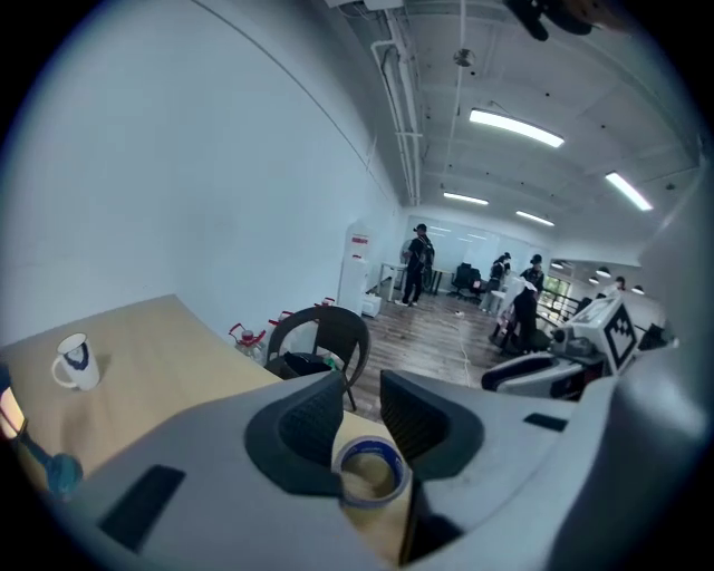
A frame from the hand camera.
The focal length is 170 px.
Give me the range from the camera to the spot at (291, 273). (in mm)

Approx. 1257 mm

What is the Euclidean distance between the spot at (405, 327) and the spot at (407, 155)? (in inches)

Approx. 111.0 in

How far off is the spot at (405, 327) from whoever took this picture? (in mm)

Approx. 2328 mm

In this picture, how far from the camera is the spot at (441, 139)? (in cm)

Approx. 278.8 cm

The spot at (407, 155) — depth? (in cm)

Approx. 235.8 cm

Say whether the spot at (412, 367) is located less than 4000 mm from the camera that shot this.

Yep

